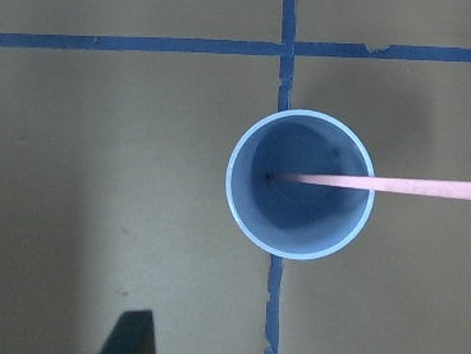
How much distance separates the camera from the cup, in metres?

0.387

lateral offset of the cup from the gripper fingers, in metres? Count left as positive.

+0.010

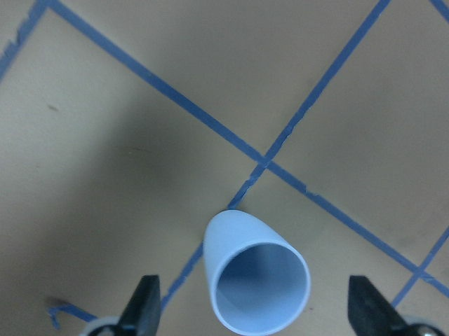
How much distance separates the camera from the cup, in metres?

0.312

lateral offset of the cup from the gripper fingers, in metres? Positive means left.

-0.017

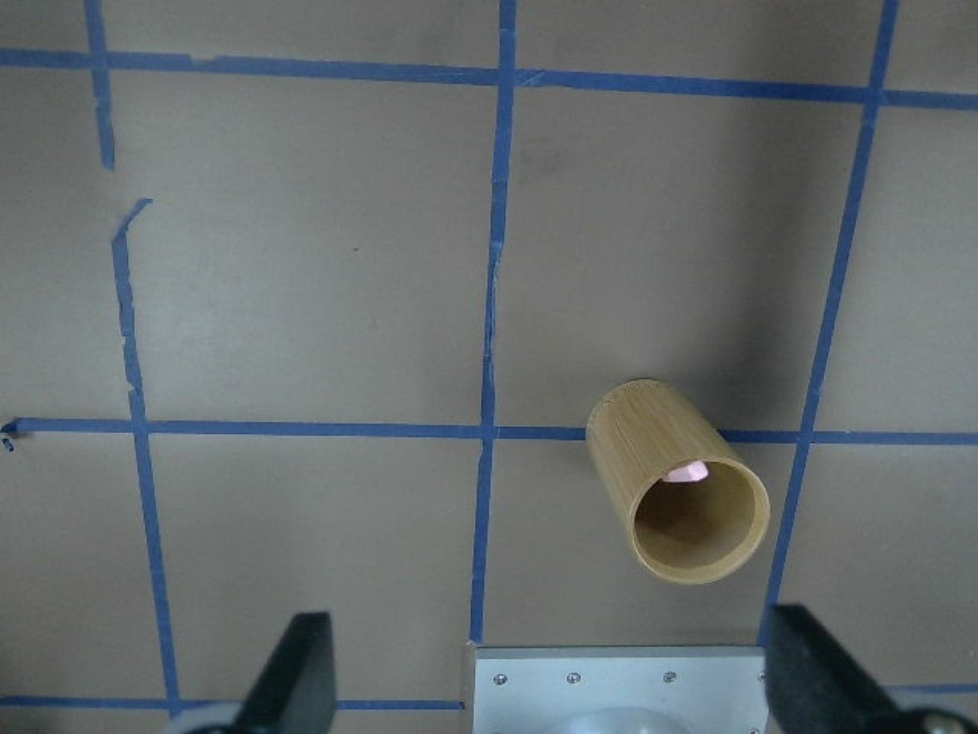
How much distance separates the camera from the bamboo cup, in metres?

0.447

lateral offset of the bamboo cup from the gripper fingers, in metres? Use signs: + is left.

-0.114

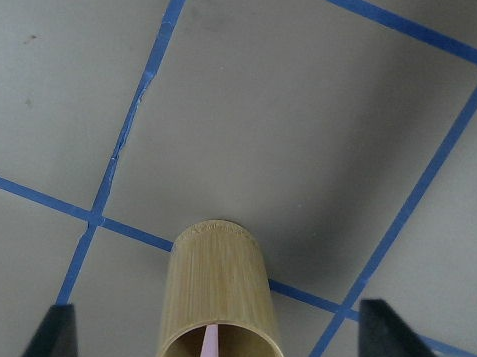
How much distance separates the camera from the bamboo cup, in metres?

0.316

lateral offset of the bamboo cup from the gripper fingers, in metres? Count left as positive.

-0.012

